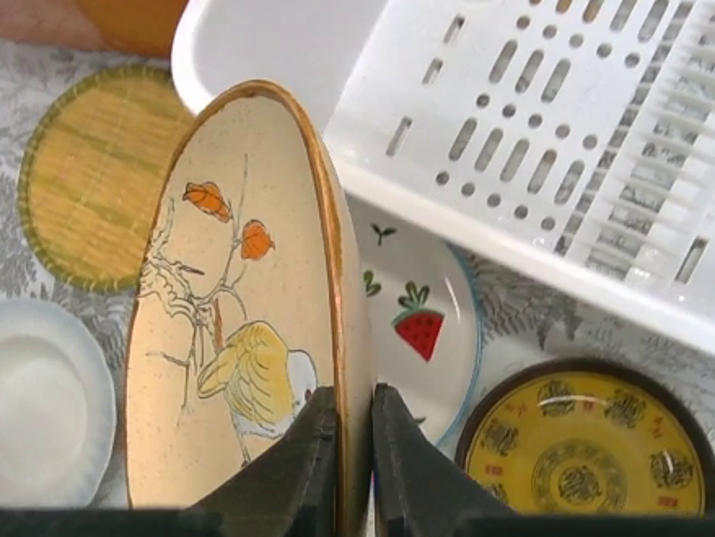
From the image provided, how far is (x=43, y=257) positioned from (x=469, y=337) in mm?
334

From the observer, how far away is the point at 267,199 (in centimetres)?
22.9

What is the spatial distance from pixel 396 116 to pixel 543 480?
0.838 ft

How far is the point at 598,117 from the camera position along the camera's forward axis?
401 mm

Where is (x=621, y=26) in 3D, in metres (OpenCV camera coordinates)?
(0.165, -0.151, 0.408)

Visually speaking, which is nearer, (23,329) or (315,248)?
(315,248)

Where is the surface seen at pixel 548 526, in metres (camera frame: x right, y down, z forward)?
(0.010, 0.013, 0.032)

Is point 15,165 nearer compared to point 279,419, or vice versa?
point 279,419

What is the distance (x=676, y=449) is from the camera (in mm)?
365

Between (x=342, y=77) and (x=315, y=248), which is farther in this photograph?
(x=342, y=77)

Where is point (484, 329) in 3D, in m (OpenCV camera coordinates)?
(0.083, 0.040, 0.418)

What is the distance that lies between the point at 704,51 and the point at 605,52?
0.056 metres

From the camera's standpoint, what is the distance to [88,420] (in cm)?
45.2

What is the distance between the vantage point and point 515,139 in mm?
413

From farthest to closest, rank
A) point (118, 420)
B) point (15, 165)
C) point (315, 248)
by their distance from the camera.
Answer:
point (15, 165)
point (118, 420)
point (315, 248)

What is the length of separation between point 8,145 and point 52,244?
4.74 inches

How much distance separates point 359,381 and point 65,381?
1.395 ft

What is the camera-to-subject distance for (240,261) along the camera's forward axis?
0.786ft

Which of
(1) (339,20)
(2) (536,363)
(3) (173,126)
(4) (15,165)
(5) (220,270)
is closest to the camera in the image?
(5) (220,270)

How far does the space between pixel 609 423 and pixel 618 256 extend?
102 millimetres

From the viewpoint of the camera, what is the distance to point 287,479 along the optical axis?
87mm

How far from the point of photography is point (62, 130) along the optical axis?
0.524m

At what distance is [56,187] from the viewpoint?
519mm
